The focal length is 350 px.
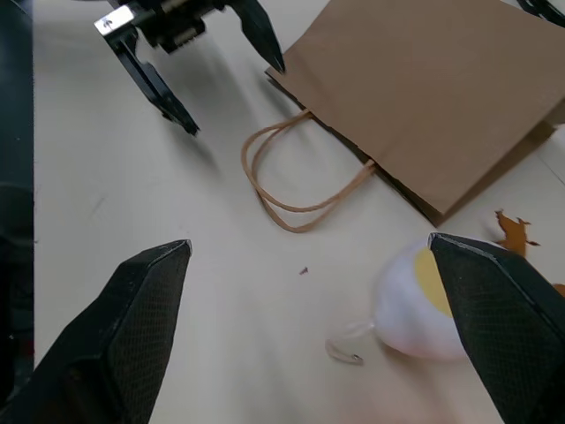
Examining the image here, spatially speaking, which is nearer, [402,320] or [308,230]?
[402,320]

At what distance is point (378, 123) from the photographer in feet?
0.890

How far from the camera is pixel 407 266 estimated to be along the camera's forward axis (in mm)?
189

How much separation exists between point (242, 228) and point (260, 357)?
0.085m

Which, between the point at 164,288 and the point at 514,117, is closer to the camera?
the point at 164,288

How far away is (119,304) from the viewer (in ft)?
0.211

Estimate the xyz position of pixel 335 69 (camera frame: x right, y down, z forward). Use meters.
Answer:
(0.050, -0.123, 0.299)

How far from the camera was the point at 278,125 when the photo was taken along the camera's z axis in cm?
28.7

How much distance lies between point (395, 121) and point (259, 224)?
13.2 centimetres

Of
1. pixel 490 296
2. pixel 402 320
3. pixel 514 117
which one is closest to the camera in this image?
pixel 490 296

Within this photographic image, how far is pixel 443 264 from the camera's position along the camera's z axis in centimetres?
9.6

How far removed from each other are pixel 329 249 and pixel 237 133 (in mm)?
121

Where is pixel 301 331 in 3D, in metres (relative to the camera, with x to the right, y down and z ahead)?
(0.014, 0.071, 0.207)

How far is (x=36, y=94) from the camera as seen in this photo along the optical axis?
285mm

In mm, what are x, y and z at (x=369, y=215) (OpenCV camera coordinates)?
(66, 3, 252)

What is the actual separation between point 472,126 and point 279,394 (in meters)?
0.217

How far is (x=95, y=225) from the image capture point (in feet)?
0.783

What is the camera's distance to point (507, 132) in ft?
0.766

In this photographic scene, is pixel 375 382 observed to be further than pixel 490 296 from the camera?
Yes

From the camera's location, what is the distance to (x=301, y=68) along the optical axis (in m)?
0.310

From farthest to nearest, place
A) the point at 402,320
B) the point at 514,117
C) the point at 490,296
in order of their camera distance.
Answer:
the point at 514,117
the point at 402,320
the point at 490,296

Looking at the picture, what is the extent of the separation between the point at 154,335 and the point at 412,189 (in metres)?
0.213

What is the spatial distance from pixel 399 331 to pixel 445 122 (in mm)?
159
